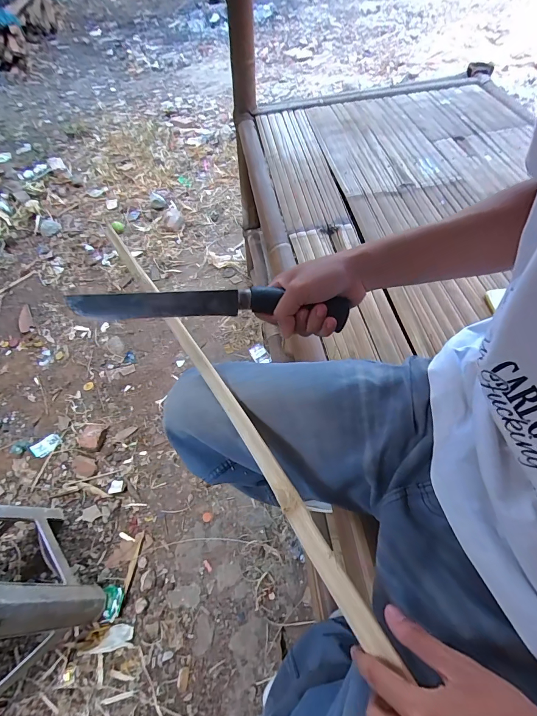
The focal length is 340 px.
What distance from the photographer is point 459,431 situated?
0.329m

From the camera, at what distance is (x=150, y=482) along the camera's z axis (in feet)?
3.688

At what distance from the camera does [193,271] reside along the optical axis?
1607mm

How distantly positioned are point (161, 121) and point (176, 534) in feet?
8.410

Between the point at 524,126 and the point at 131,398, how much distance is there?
4.726 feet

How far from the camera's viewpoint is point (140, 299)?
0.364 metres

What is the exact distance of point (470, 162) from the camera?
82.9cm

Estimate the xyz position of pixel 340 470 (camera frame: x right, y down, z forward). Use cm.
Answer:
(8.4, 13.2, 40.3)

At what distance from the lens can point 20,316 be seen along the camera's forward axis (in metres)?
1.548

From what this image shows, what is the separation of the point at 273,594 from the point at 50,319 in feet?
4.593

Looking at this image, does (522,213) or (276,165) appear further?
(276,165)

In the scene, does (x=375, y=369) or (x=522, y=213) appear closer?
(x=522, y=213)

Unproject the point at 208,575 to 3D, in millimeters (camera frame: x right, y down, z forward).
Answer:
(-169, 610, 969)

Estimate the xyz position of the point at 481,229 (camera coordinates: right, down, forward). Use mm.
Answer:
(212, -128, 343)

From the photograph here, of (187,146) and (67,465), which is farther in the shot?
(187,146)

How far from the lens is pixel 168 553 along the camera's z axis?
100.9 cm

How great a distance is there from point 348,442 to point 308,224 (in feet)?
1.740

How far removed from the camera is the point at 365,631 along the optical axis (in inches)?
11.14

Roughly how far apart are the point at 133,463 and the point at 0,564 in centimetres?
45.2

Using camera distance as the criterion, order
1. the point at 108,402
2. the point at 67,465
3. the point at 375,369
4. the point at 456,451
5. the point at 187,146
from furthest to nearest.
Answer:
the point at 187,146 → the point at 108,402 → the point at 67,465 → the point at 375,369 → the point at 456,451

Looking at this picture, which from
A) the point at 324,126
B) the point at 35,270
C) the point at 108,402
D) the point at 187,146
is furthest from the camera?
the point at 187,146

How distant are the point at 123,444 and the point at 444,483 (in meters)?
1.124

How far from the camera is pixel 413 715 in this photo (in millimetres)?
221
